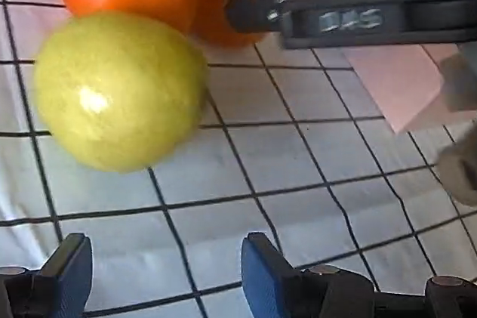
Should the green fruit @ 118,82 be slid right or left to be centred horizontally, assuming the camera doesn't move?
right
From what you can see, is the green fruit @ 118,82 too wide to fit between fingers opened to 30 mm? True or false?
true
